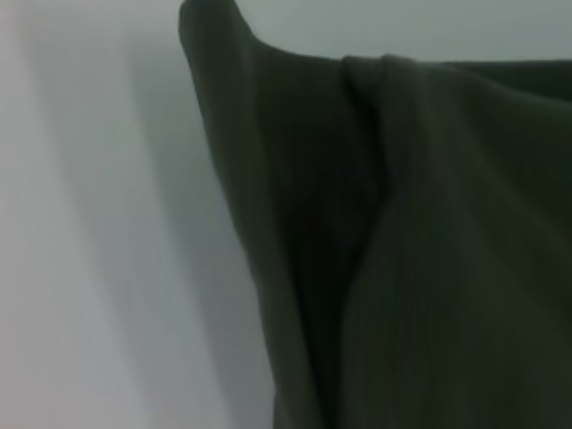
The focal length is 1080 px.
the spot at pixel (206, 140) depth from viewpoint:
24 cm
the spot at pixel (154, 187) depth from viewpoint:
23 cm
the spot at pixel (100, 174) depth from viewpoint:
23 cm
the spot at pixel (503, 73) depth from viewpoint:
28 cm
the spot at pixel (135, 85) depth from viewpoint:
24 cm
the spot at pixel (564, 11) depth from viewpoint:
30 cm
